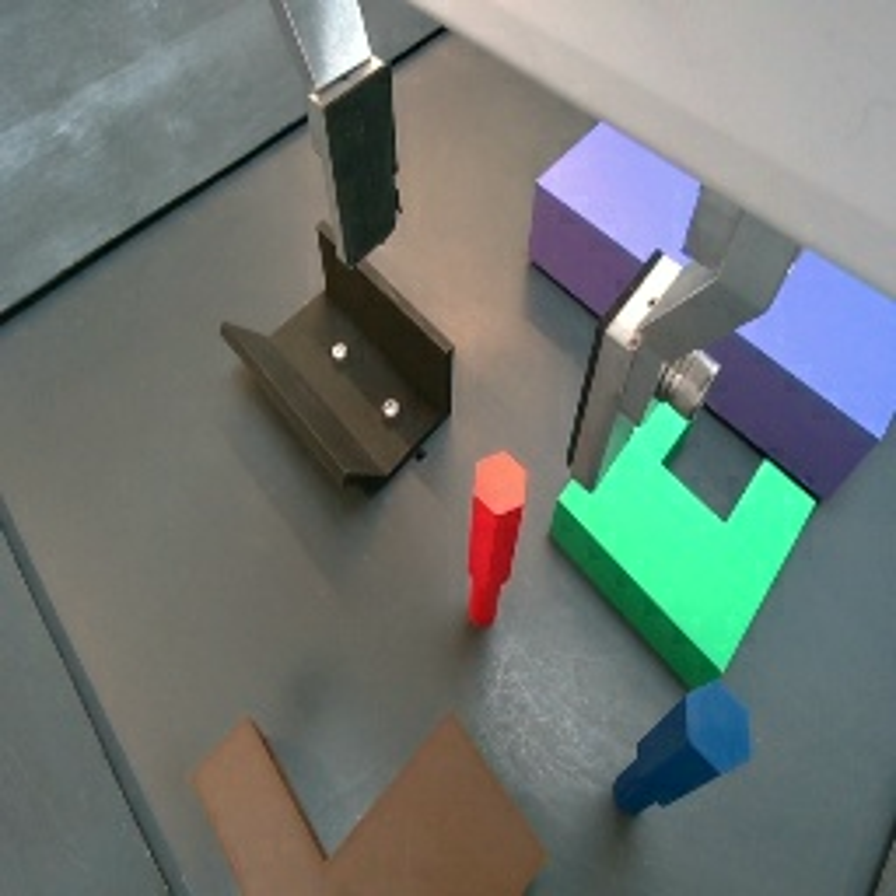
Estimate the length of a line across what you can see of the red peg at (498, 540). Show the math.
Physical size ≈ 1.9 cm
Edges: (471, 539), (516, 542)
Size in the image = sqrt((516 - 471)^2 + (542 - 539)^2) = 45 px
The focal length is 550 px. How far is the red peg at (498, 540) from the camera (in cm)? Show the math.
Distance from the camera = focal length * physical size / size in the image = 550 * 1.9 / 45 = 23.2 cm
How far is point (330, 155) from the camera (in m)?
0.154
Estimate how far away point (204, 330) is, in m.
0.386
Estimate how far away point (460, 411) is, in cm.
35.5
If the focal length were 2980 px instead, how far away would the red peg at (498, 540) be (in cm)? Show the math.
Distance from the camera = focal length * physical size / size in the image = 2980 * 1.9 / 45 = 125.8 cm
